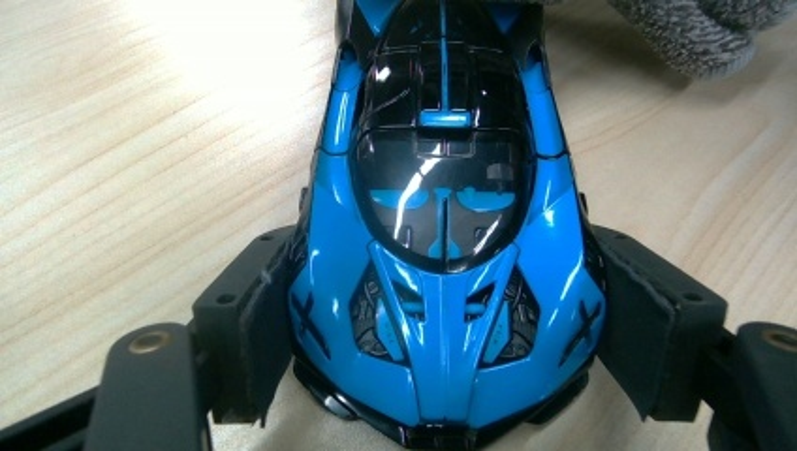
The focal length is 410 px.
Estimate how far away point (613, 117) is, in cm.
14.0
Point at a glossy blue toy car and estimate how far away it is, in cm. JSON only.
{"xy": [446, 305], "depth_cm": 7.5}
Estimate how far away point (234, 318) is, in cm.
6.1
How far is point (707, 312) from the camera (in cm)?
6.0
